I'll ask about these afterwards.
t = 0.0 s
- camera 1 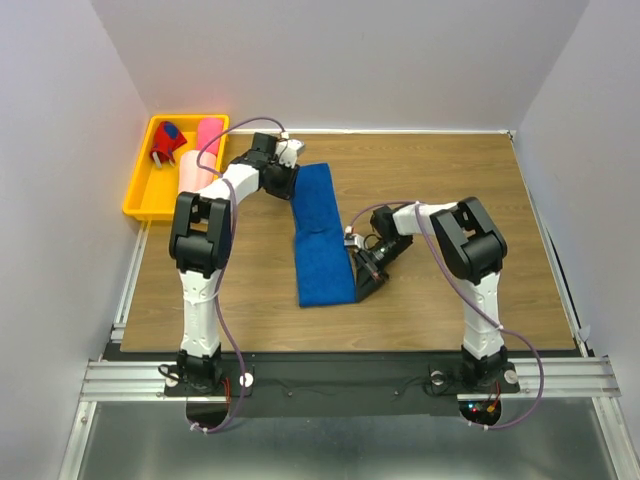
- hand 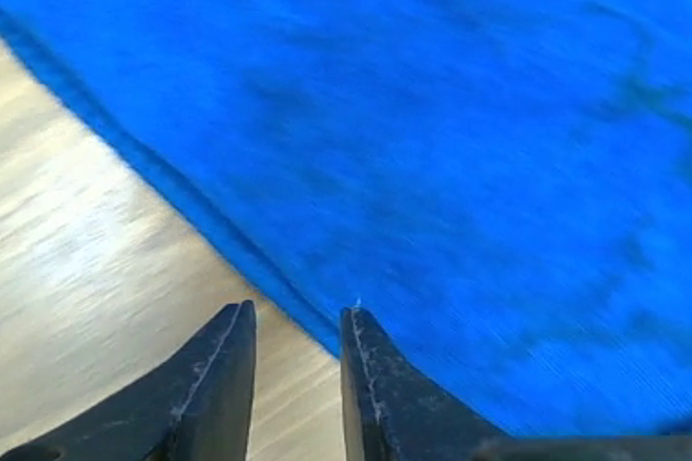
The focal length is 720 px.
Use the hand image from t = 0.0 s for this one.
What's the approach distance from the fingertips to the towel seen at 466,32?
Around 0.068 m forward.
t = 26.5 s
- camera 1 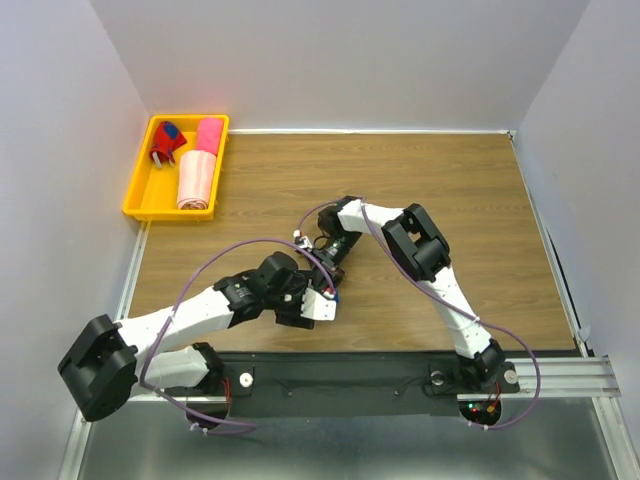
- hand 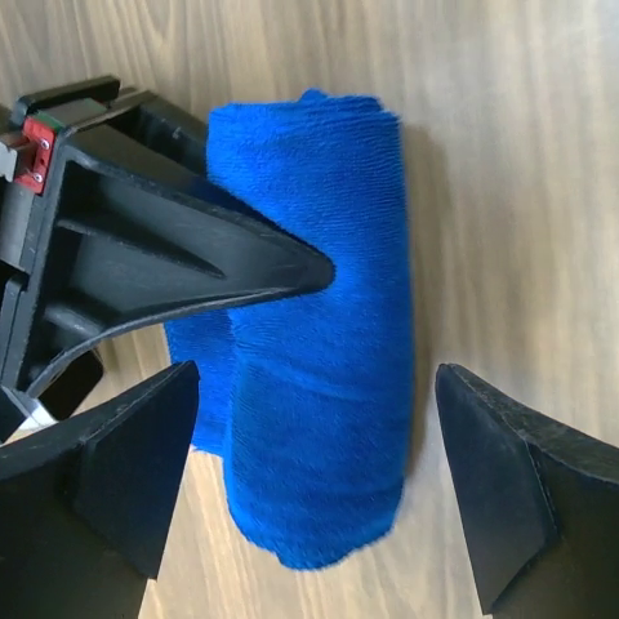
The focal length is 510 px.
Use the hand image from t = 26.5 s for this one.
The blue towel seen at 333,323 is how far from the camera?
Approximately 0.159 m.
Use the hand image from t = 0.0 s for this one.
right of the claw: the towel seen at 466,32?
yes
